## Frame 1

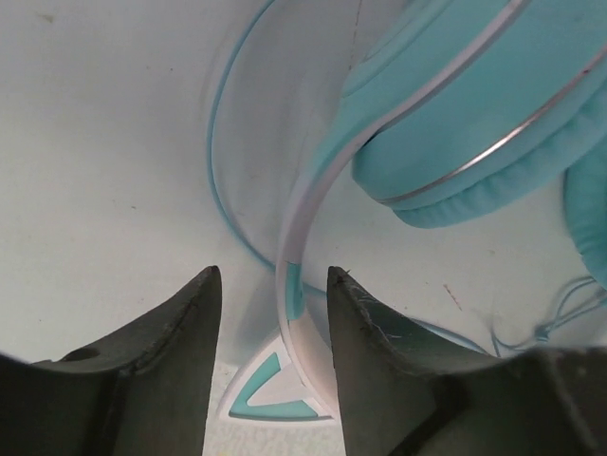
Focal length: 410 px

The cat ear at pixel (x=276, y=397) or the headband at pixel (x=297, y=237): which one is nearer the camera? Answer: headband
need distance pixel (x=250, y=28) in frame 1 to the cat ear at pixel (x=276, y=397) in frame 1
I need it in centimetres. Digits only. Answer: 15.1
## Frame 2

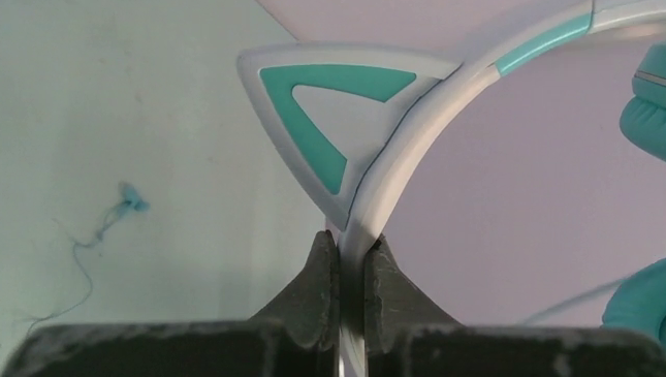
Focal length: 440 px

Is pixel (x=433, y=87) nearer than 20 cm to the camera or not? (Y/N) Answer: Y
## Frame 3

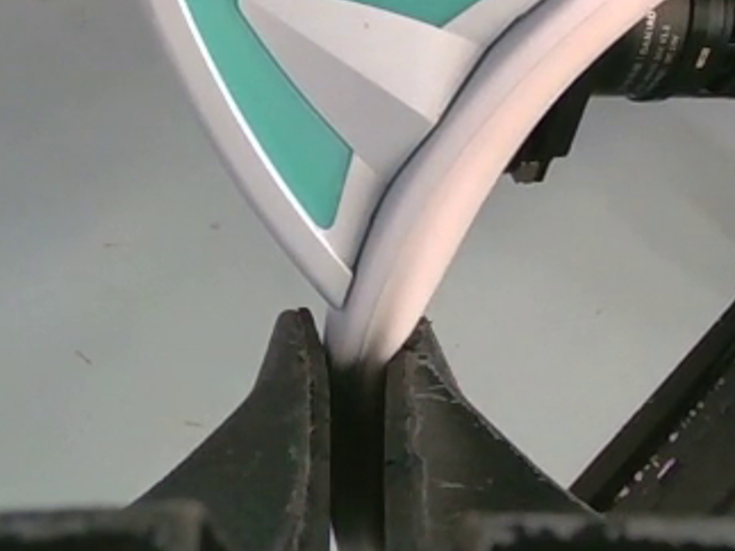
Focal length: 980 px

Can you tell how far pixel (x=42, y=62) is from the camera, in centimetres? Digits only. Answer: 59.6
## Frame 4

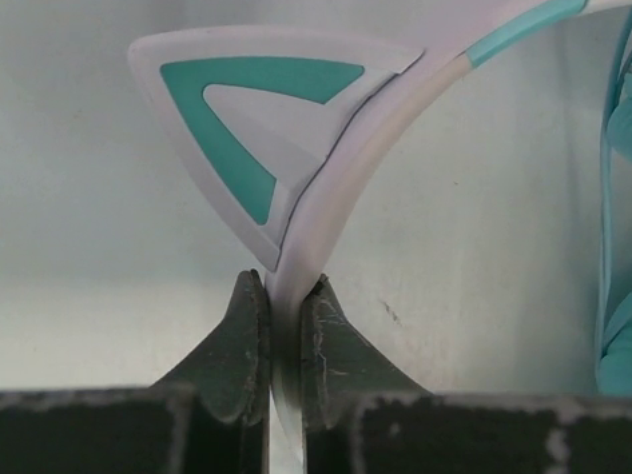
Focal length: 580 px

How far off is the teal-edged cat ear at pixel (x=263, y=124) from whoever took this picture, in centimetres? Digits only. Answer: 11.1
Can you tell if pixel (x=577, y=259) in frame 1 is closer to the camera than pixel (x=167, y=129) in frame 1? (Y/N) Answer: N
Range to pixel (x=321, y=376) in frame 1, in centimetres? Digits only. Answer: 16.2
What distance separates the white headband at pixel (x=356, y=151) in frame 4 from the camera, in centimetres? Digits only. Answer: 11.2
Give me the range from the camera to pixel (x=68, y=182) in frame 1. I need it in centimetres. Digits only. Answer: 16.6
